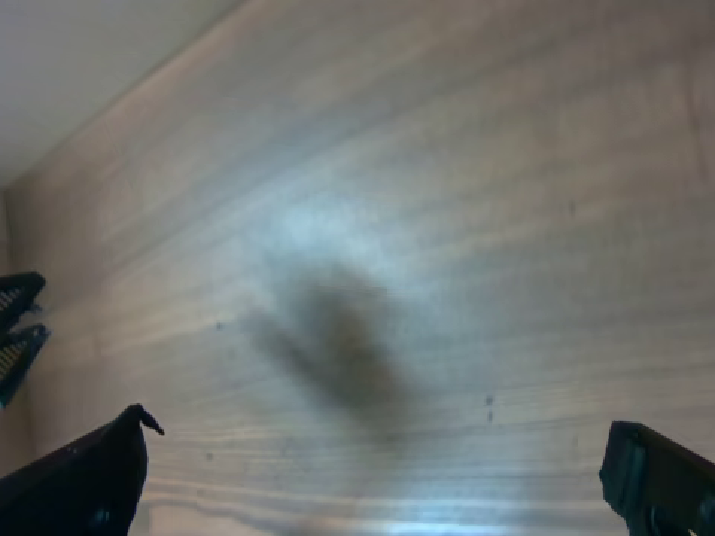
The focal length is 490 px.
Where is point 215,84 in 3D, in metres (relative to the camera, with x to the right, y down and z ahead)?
(-0.185, -0.241, 0.639)

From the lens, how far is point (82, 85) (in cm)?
71.3

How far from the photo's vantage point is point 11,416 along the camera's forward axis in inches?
35.43

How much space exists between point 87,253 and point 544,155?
0.731m

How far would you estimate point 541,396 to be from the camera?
407 millimetres

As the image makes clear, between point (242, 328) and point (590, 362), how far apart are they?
40.3 cm

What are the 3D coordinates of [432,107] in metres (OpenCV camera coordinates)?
(0.073, -0.155, 0.464)

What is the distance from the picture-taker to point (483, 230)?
43.6 centimetres

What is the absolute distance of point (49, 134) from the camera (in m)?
0.822

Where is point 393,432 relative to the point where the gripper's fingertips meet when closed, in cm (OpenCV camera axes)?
(3.3, 13.2, 39.4)

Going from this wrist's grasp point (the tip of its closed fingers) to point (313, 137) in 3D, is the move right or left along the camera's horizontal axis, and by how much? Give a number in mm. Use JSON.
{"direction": "left", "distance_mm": 53}

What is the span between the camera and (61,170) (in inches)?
33.92

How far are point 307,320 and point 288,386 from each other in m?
0.083

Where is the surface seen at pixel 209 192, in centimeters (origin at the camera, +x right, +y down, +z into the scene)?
(-19.4, -9.9, 64.5)

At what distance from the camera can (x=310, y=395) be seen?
549 millimetres

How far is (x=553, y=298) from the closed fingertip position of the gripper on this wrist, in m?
0.346

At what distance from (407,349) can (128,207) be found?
508 millimetres

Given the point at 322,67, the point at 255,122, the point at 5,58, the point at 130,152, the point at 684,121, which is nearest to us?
the point at 684,121

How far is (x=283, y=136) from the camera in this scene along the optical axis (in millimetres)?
572

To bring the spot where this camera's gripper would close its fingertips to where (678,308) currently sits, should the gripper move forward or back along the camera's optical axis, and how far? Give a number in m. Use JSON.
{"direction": "forward", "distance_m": 0.255}

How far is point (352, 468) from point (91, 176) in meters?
0.632

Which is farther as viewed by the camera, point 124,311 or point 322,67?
point 124,311

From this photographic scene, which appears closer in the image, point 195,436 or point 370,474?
point 370,474

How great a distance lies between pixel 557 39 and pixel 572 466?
1.183 ft

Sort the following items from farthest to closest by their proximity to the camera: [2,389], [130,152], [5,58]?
1. [130,152]
2. [5,58]
3. [2,389]

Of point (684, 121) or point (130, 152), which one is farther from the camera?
point (130, 152)

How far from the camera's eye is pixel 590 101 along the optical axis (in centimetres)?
38.4
